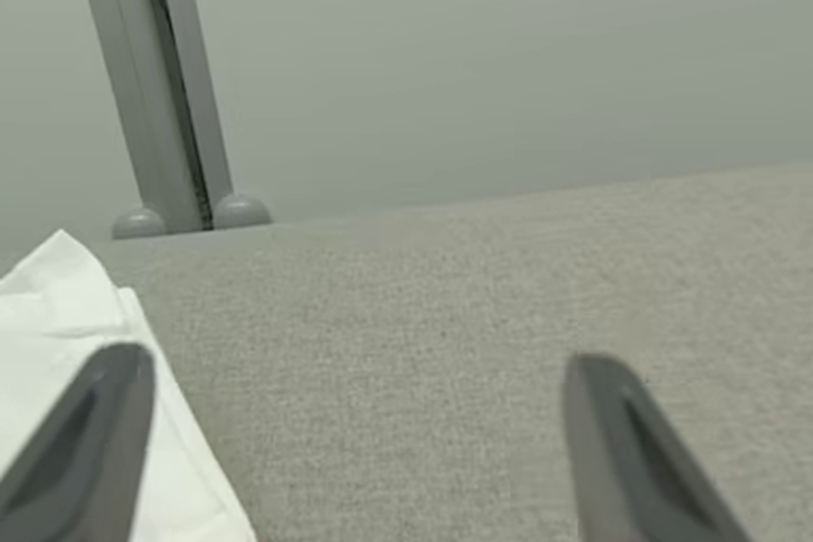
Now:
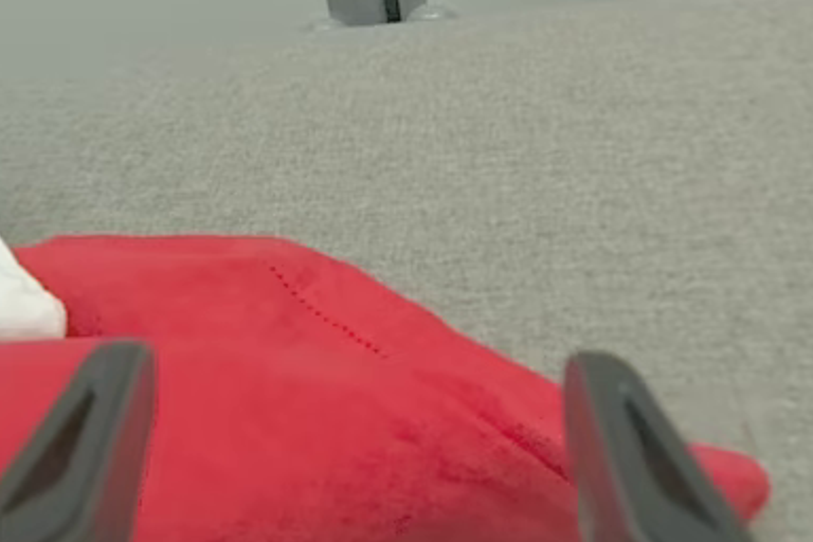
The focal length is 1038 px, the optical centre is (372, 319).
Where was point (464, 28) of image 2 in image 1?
[226, 252]
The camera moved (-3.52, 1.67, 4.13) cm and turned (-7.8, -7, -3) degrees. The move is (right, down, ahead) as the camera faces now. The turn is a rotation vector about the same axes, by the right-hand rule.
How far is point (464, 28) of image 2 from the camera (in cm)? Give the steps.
In image 1: (226, 252)
Lens distortion: small
Without the rotation = (226, 252) rotated by (7.8, 7, 3) degrees = (360, 105)
Parallax in x = 360 - 464 = -104 px
Pixels from centre = 360 - 372 = -12 px
Depth = (focal length * move right - pixels from centre * move ahead) / parallax = (1038 * (-3.52) - (-12) * 4.13) / (-104) = (-3653.76 - (-49.56)) / (-104) = -3604.2 / (-104) = 34.7 cm
